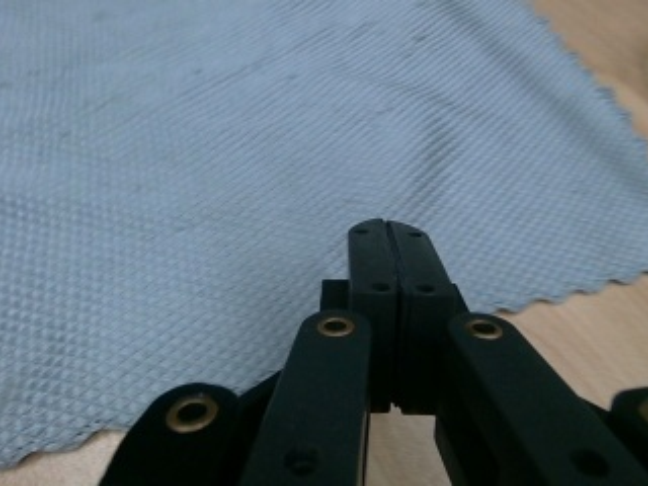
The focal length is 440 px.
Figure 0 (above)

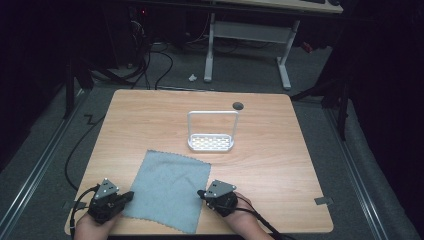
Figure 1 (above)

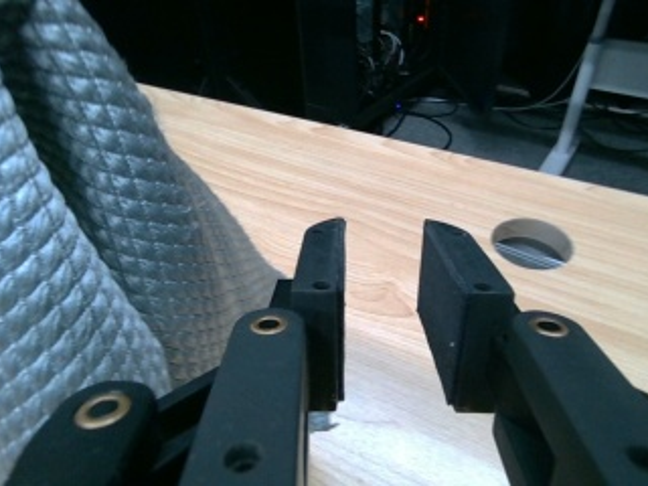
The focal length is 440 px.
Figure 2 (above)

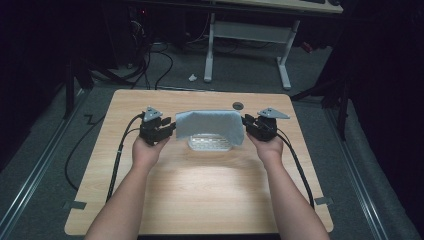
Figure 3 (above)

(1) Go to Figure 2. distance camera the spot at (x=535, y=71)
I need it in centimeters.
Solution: That's 168.2 cm.
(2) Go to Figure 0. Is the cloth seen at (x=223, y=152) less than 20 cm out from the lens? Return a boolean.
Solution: true
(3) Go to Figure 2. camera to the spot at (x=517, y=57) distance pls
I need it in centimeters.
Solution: 171.4 cm from the camera.
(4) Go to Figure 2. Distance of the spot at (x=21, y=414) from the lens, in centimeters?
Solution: About 8.2 cm from the camera.
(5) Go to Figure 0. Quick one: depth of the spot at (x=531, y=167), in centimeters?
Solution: 15.4 cm or so.
